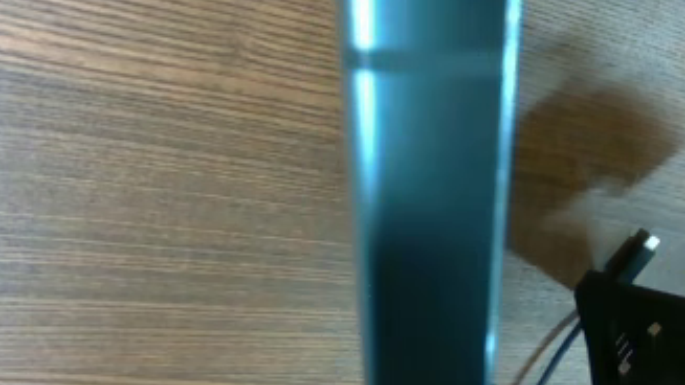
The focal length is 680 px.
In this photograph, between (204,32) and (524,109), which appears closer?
(204,32)

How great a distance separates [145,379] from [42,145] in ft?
0.36

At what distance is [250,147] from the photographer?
254 millimetres

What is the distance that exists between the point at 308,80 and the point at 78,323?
0.418 feet

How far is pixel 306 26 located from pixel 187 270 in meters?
0.10

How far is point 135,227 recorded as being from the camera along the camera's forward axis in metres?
0.26

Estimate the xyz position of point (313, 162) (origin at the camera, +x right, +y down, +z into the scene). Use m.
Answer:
(-0.010, -0.012, 0.262)

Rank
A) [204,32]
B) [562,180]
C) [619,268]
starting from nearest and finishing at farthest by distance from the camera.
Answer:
[204,32] < [562,180] < [619,268]

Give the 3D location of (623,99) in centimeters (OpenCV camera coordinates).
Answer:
(12.2, -4.1, 28.2)

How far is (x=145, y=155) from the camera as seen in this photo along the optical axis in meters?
0.25

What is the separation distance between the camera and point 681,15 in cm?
26.9

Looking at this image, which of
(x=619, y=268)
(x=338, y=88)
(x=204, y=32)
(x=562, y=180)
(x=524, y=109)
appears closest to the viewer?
(x=204, y=32)

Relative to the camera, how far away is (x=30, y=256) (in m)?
0.25

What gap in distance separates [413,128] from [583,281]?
0.31 metres

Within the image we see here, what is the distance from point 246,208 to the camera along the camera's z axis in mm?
265

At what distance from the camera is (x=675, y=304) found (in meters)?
0.26

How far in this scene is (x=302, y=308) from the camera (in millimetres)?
294

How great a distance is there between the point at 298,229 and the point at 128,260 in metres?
0.06

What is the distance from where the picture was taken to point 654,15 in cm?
26.6

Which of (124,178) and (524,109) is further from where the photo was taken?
(524,109)

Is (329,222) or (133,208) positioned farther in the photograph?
(329,222)

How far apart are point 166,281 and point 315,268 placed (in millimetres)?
58

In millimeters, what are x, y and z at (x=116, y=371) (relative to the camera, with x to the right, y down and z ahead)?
(-89, 72, 287)
